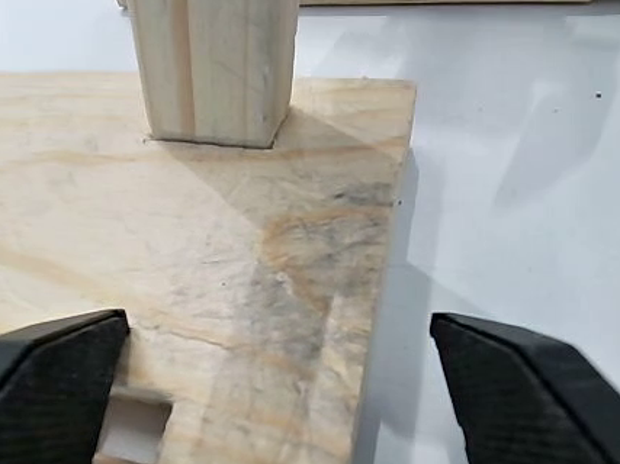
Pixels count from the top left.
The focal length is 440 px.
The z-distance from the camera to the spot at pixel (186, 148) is 132 mm.
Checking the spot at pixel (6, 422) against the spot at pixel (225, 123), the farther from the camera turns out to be the spot at pixel (225, 123).
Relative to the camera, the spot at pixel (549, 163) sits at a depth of 143 mm.
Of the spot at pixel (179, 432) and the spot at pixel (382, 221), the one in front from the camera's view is the spot at pixel (179, 432).
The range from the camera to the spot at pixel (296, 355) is 87 mm.
